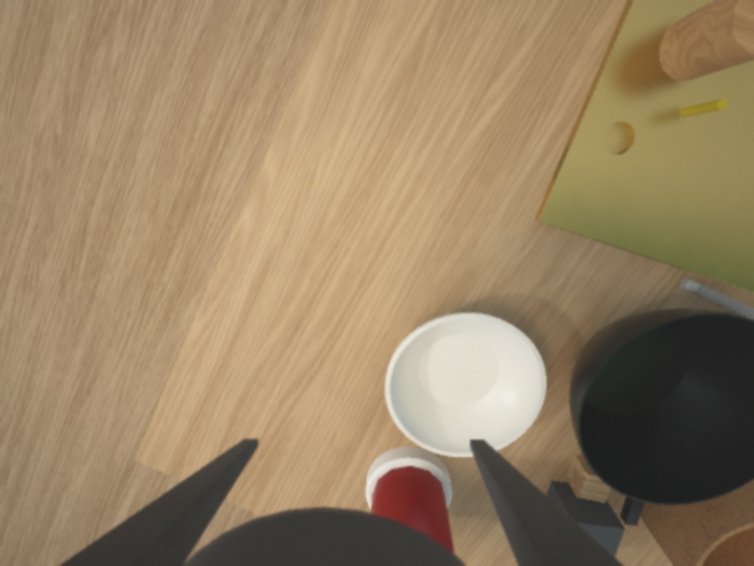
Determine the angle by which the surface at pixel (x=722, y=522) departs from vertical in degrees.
0 degrees

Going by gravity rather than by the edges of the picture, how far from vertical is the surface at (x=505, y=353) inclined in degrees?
56 degrees

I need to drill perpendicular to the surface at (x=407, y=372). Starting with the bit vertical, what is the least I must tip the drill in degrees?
37 degrees

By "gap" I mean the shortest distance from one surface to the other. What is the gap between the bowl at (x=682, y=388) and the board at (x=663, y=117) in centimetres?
4.0 cm

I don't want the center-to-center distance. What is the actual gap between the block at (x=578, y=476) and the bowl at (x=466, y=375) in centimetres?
9.0 cm

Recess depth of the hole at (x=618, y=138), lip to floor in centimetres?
0.8 cm

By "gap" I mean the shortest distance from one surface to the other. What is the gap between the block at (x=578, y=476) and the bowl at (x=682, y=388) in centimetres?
3.6 cm

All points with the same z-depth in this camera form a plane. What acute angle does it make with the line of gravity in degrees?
74 degrees

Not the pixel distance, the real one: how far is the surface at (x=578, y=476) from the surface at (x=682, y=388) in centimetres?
13.3 cm

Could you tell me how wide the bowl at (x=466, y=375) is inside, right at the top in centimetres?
13.4 cm

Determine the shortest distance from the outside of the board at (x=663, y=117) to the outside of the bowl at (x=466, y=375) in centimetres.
9.0 cm

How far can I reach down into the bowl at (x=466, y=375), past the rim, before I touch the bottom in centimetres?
3.3 cm

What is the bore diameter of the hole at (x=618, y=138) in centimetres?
2.6 cm

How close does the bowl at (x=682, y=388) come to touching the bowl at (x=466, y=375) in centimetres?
1.9 cm

